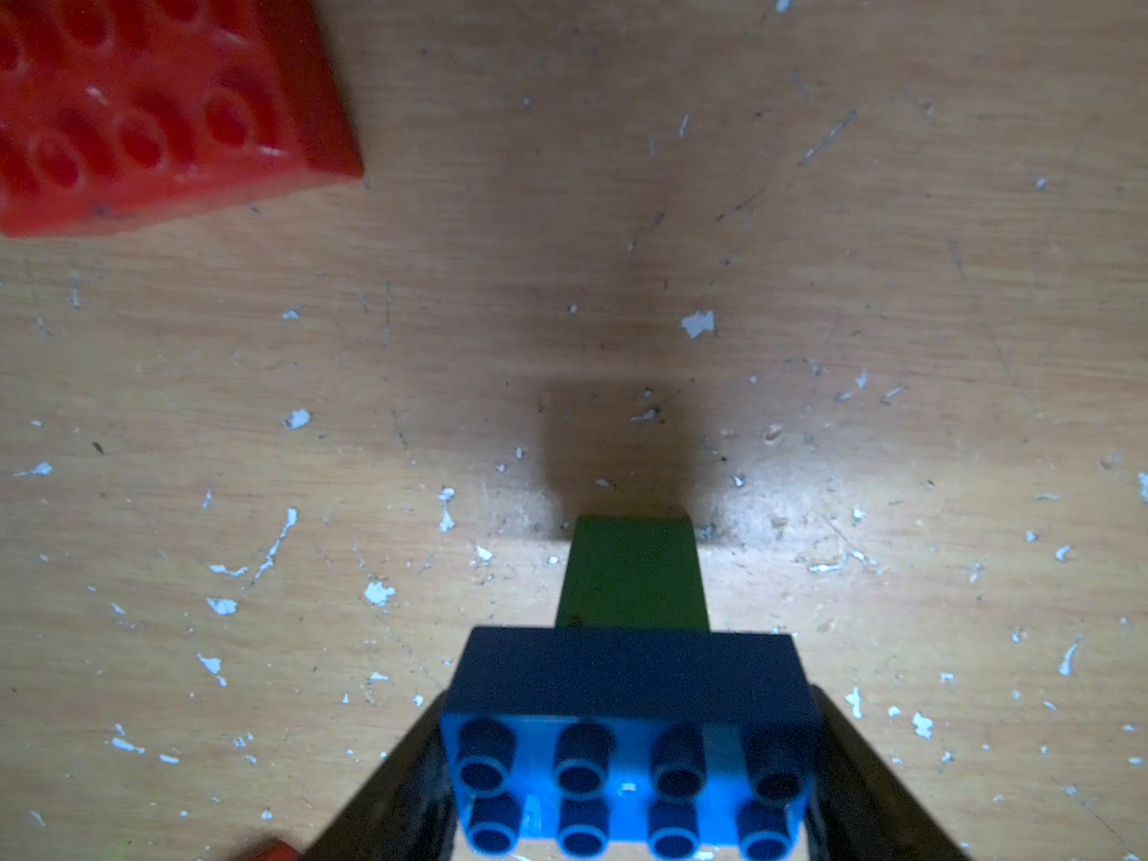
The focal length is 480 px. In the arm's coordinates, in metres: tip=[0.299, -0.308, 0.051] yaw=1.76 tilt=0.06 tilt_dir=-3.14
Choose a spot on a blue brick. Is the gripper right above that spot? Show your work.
Blue brick: pixel (618, 737)
Spot straight below the gripper: (618, 709)
Offset right in the image ≈ 0.000 m
Offset up in the image ≈ 0.011 m, ignoring height (the point only appears below the landing spot because of the viewpoint)
Image right, in the arm's axes = (cos(yaw), sin(yaw)) = (cos(1.76), sin(1.76)) = (-0.188, 0.982)
Image up, in the arm's axes = (-sin(yaw), cos(yaw)) = (-0.982, -0.188)
Move = offset right × image right + offset up × image up = 0.000 × (-0.188, 0.982) + 0.011 × (-0.982, -0.188) = (-0.011, -0.002) m
Target = tip + move = (0.299, -0.308) + (-0.011, -0.002) = (0.288, -0.310) m
Distance to move = √((-0.011)² + (-0.002)²) = 0.011 m
Lined up (within 0.02 m)? 0.011 < 0.02, so yes
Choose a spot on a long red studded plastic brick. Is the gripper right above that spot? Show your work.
Long red studded plastic brick: pixel (121, 115)
Spot straight below the gripper: (618, 709)
Offset right in the image ≈ -0.083 m
Offset up in the image ≈ 0.099 m
Image right, in the arm's axes = (cos(yaw), sin(yaw)) = (cos(1.76), sin(1.76)) = (-0.188, 0.982)
Image up, in the arm's axes = (-sin(yaw), cos(yaw)) = (-0.982, -0.188)
Move = offset right × image right + offset up × image up = -0.083 × (-0.188, 0.982) + 0.099 × (-0.982, -0.188) = (-0.082, -0.100) m
Target = tip + move = (0.299, -0.308) + (-0.082, -0.100) = (0.217, -0.408) m
Distance to move = √((-0.082)² + (-0.100)²) = 0.129 m
Lined up (within 0.02 m)? 0.129 ≥ 0.02, so no
